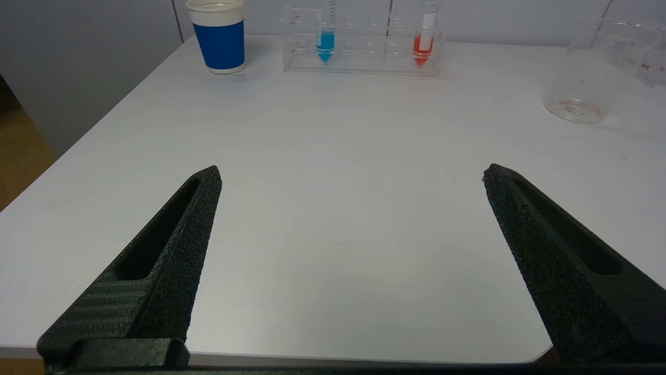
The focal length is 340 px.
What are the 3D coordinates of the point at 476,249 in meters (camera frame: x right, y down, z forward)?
(0.119, 0.052, 0.270)

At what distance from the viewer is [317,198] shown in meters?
0.310

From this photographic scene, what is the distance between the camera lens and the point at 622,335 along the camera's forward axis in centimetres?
6.3

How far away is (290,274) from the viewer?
0.249m

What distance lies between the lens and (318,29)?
0.535m

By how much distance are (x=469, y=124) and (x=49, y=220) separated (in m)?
0.446

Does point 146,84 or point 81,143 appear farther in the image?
point 146,84

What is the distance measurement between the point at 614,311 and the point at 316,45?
0.527 meters

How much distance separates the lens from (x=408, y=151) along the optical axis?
368 mm

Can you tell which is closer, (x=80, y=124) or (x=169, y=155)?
(x=169, y=155)

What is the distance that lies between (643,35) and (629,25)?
0.83 inches

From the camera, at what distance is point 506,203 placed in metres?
0.108

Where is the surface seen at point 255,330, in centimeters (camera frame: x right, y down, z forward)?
(-4.8, 9.5, 21.7)

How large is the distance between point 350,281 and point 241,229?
10.1 cm

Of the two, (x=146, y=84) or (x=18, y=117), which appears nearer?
(x=146, y=84)

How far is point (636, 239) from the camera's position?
0.281 meters

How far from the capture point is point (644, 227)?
29.1 centimetres
